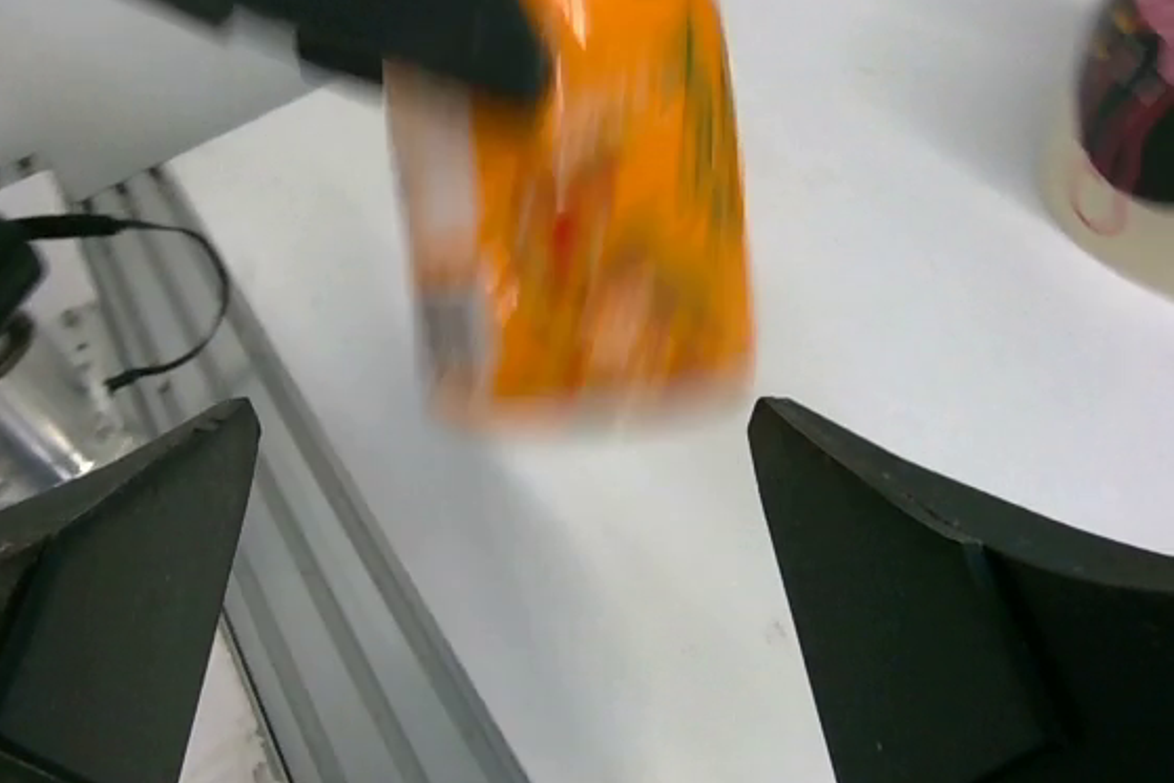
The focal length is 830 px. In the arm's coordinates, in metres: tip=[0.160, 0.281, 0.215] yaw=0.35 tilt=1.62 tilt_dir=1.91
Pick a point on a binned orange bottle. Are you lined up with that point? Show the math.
Binned orange bottle: pixel (578, 227)
Going straight down, the gripper lands at: (620, 777)
Offset right in the picture ≈ 0.019 m (as if seen from straight overhead; perspective puts the point's pixel left of the landing spot)
Offset up in the picture ≈ 0.017 m
Picture right, in the arm's axes = (cos(yaw), sin(yaw)) = (cos(0.35), sin(0.35)) = (0.939, 0.343)
Picture up, in the arm's axes = (-sin(yaw), cos(yaw)) = (-0.343, 0.939)
Move = offset right × picture right + offset up × picture up = 0.019 × (0.939, 0.343) + 0.017 × (-0.343, 0.939) = (0.012, 0.022) m
Goal = tip + move = (0.160, 0.281) + (0.012, 0.022) = (0.172, 0.303) m
Length of the move = √(0.012² + 0.022²) = 0.025 m
Lined up (within 0.02 m)? 0.025 ≥ 0.02, so no
